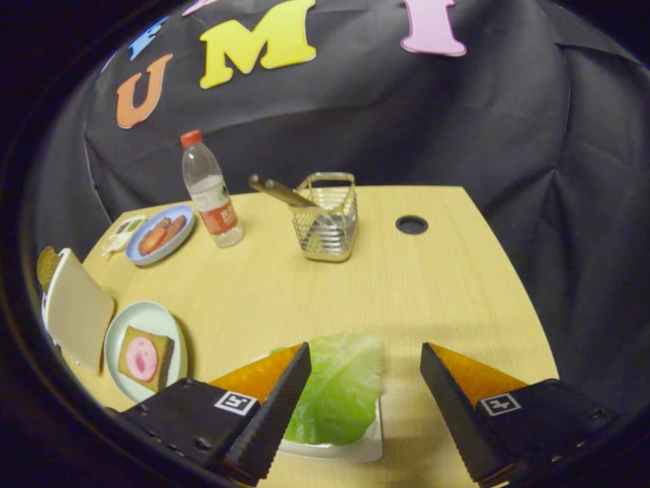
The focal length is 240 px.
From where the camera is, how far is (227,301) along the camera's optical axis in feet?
0.99

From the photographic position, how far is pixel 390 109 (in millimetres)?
466

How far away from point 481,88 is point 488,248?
0.48 metres

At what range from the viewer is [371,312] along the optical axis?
25.7 centimetres

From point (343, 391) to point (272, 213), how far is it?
396mm

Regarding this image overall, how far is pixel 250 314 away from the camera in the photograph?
0.917 feet

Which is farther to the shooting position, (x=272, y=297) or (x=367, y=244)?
(x=367, y=244)

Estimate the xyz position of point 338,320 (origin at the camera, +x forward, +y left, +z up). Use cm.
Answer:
(25.7, -1.2, -10.0)

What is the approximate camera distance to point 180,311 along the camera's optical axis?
0.29m

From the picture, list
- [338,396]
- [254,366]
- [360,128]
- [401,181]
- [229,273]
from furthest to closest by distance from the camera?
[401,181] → [360,128] → [229,273] → [338,396] → [254,366]

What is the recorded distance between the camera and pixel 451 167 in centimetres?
53.8

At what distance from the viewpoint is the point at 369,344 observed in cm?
20.1

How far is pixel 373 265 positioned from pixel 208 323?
25.1 cm

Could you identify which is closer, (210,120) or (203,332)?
(203,332)

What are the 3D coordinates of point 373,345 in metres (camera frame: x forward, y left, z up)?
(0.201, -0.042, -0.111)

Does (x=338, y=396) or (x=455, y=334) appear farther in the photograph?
(x=455, y=334)

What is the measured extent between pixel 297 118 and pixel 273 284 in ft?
1.54

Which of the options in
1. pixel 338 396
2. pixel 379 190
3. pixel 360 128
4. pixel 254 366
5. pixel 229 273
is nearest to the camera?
pixel 254 366

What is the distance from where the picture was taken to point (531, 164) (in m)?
0.42

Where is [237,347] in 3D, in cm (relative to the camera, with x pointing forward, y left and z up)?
(24.1, 11.1, -13.7)

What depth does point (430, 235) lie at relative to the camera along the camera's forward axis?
1.113 ft

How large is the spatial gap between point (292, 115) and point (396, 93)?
265 mm

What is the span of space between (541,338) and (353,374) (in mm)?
223
